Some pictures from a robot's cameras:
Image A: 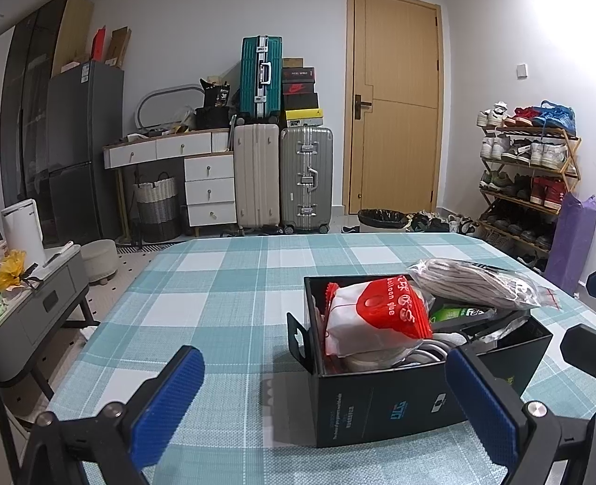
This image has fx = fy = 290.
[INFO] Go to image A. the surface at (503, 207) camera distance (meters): 1.5
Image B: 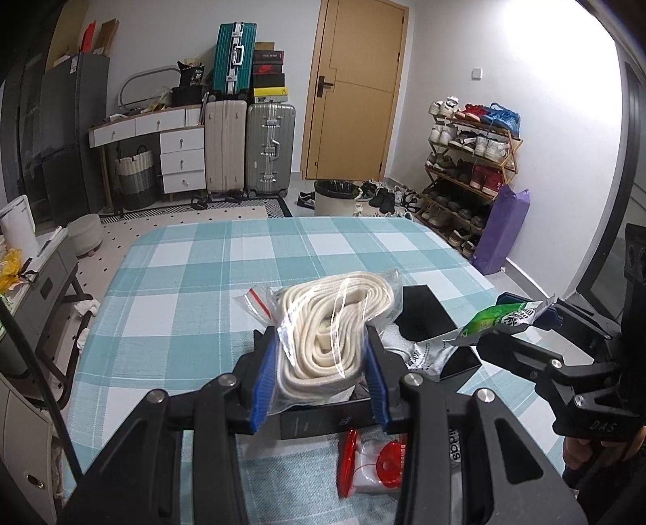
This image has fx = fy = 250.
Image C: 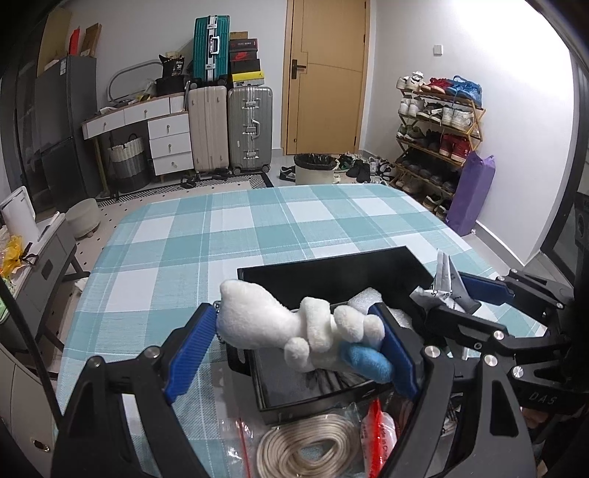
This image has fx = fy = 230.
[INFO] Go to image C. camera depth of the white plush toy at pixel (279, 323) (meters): 0.1
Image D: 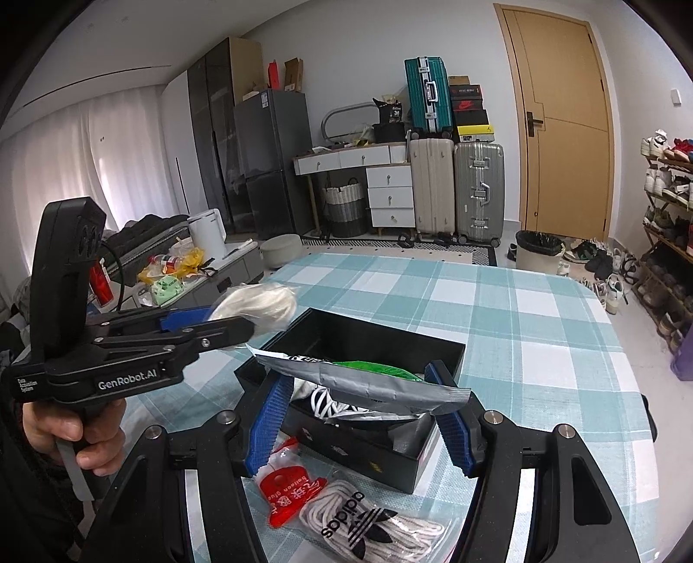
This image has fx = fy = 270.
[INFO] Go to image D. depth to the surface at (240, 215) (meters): 2.6
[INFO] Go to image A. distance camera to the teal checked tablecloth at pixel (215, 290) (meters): 0.4
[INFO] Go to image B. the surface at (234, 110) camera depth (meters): 1.4
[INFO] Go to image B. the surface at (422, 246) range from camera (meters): 0.5
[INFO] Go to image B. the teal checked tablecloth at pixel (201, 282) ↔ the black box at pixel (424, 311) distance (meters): 0.3
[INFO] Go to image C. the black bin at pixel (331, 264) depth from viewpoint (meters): 0.2
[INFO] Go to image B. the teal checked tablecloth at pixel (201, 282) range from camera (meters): 0.3
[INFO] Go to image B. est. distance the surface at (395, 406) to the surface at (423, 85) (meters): 2.6
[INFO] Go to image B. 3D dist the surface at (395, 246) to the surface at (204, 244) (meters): 0.4
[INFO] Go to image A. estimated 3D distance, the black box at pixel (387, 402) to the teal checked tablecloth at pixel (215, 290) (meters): 0.3
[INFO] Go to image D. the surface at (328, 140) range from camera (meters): 2.1
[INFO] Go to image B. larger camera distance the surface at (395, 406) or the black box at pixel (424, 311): black box at pixel (424, 311)
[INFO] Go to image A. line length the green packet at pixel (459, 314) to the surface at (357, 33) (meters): 2.6
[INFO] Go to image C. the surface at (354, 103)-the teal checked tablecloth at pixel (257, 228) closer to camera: teal checked tablecloth at pixel (257, 228)
